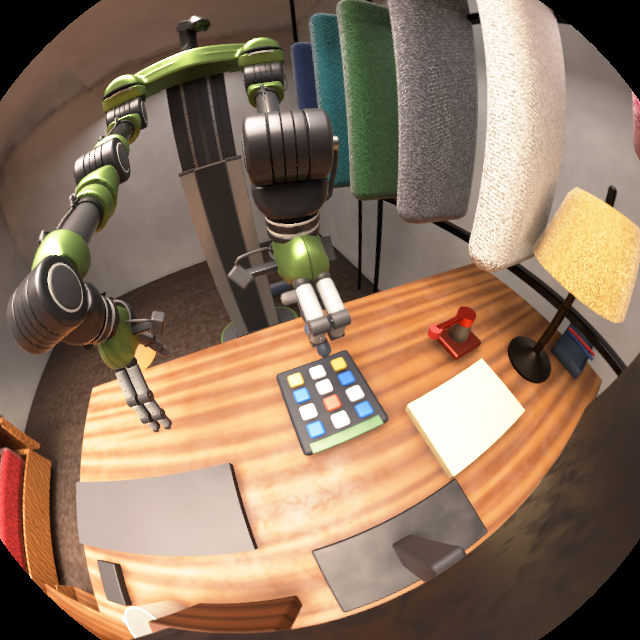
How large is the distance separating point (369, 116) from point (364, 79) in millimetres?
128

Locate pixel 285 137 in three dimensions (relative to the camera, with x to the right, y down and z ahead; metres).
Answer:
(-0.027, -0.141, 0.141)

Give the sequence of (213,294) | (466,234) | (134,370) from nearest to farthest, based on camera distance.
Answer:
1. (134,370)
2. (466,234)
3. (213,294)

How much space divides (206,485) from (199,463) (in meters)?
0.056

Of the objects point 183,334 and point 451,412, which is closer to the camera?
point 451,412

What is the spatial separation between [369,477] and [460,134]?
2.517 feet

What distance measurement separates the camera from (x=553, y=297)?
351mm

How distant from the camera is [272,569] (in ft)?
0.670

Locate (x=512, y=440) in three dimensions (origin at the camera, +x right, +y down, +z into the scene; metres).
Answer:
(0.377, 0.236, 0.304)

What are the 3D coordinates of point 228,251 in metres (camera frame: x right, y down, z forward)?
(-0.396, -0.296, 0.929)

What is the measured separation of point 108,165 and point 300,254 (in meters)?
0.392

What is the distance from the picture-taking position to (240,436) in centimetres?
38.3

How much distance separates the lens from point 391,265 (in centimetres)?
159.9

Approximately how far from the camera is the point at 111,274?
2121 mm

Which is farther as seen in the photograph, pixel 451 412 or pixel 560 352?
pixel 560 352

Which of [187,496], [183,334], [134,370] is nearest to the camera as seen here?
[134,370]

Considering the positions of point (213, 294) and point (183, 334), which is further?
point (213, 294)

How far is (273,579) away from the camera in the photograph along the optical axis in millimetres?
190

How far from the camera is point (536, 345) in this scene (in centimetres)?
39.1

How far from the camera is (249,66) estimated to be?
37.0 centimetres

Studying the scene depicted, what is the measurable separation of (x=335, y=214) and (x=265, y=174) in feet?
7.353

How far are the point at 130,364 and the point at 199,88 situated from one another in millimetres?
919

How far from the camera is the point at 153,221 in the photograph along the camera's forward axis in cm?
203.9
